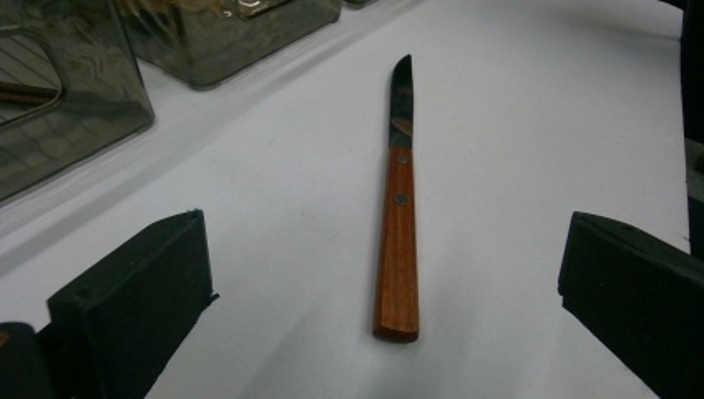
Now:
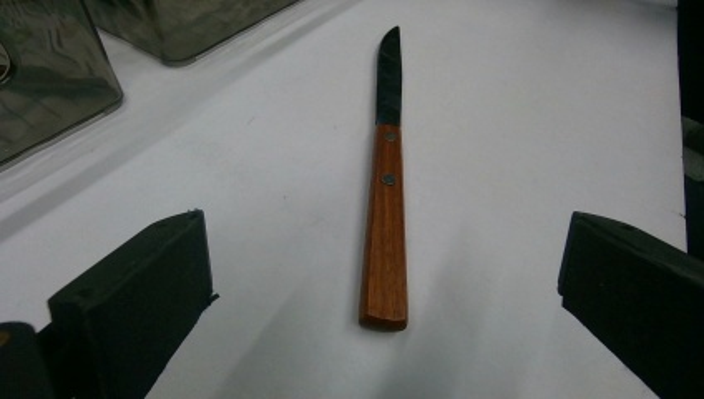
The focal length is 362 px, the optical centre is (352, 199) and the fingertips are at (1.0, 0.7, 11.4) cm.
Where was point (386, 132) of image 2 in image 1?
[399, 154]
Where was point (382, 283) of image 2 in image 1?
[395, 296]
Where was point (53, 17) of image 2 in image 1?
[98, 47]
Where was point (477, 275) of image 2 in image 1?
[484, 290]
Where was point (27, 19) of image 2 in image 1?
[77, 49]
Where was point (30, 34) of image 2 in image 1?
[79, 62]
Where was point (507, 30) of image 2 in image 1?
[514, 59]
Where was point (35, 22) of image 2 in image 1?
[83, 52]
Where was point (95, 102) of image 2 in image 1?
[129, 123]
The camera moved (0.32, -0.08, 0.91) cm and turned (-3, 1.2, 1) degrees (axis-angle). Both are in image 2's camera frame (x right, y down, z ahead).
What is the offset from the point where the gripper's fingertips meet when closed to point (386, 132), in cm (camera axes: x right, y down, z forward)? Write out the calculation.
In image 1: (399, 154)
Lens distortion: small
Corrected for the turn = (399, 154) rotated by (3, -1.2, -1) degrees = (391, 134)
Shift in x = 391 − 386 = 5 px, too small to triangulate
Estimated depth ≈ 17.4 cm
Right of the camera = (x − centre x) × depth ÷ focal length = (386 − 352) × 17.4 ÷ 362 = 1.6 cm
Down from the camera = (y − centre y) × depth ÷ focal length = (132 − 199) × 17.4 ÷ 362 = -3.2 cm
Offset = (right, down, depth) − fingertips = (1.6, -3.2, 17.4) − (1.0, 0.7, 11.4) = (0.6, -3.9, 6.0) cm
If I closed now, would that point be between the fingertips? no
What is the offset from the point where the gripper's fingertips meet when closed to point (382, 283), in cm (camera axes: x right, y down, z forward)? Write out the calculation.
In image 1: (395, 296)
Lens distortion: small
Corrected for the turn = (395, 296) rotated by (3, -1.2, -1) degrees = (388, 275)
Shift in y = 275 − 283 = -8 px, too small to triangulate
Estimated depth ≈ 12.6 cm
Right of the camera = (x − centre x) × depth ÷ focal length = (382 − 352) × 12.6 ÷ 362 = 1.0 cm
Down from the camera = (y − centre y) × depth ÷ focal length = (283 − 199) × 12.6 ÷ 362 = 2.9 cm
Offset = (right, down, depth) − fingertips = (1.0, 2.9, 12.6) − (1.0, 0.7, 11.4) = (0.0, 2.2, 1.2) cm
If I closed now, would that point be between the fingertips? no
